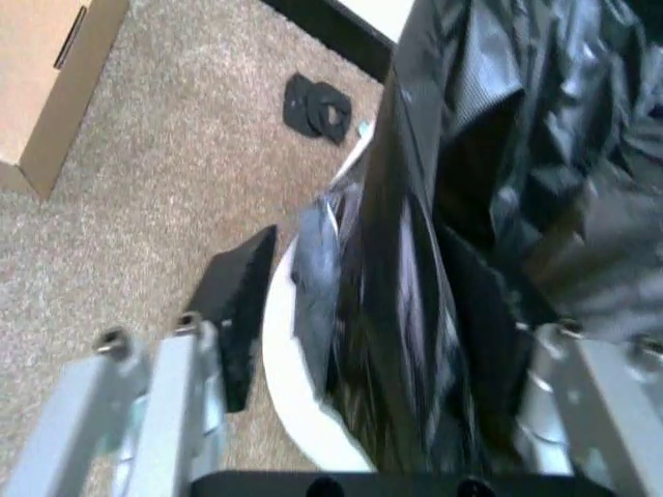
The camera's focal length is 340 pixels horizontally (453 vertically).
In this image, the depth of the trash bin at (295,393) is roughly three hundred twenty-nine millimetres.
In this image, the depth of the surface at (30,260) is roughly two hundred sixty-nine millimetres.
In this image, the depth of the surface at (138,148) is roughly three hundred twenty-three millimetres.
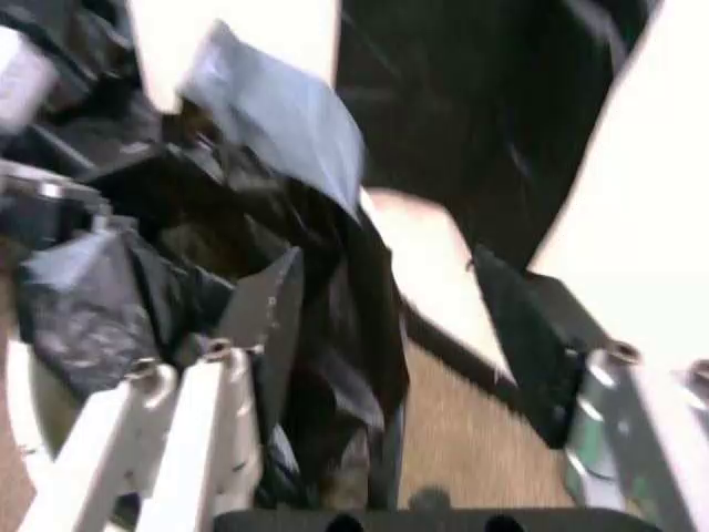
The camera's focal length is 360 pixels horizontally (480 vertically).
In this image, the depth of the surface at (493,192) is roughly four hundred seventeen millimetres.
In this image, the depth of the surface at (489,28) is roughly three hundred fifty-five millimetres.
In this image, the depth of the surface at (630,309) is roughly four hundred twenty-five millimetres.
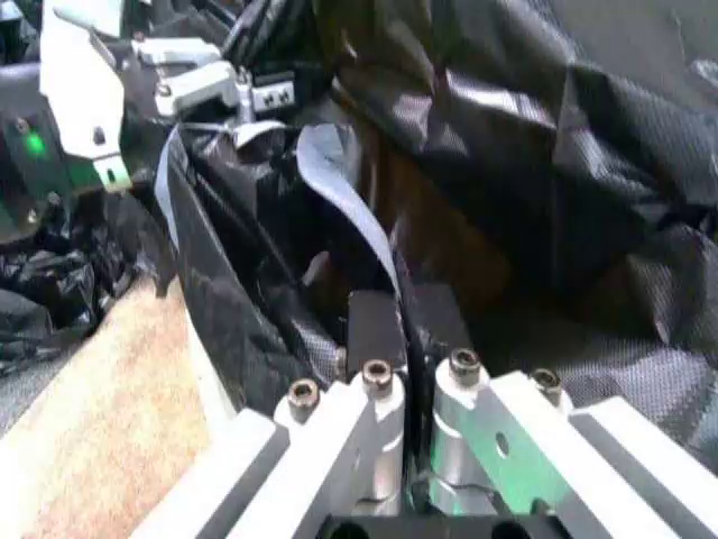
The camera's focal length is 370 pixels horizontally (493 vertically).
In this image, the depth of the surface at (36,394) is roughly six hundred nine millimetres.
In this image, the depth of the surface at (62,395) is roughly five hundred ninety-eight millimetres.
In this image, the depth of the surface at (56,462) is roughly five hundred forty-seven millimetres.
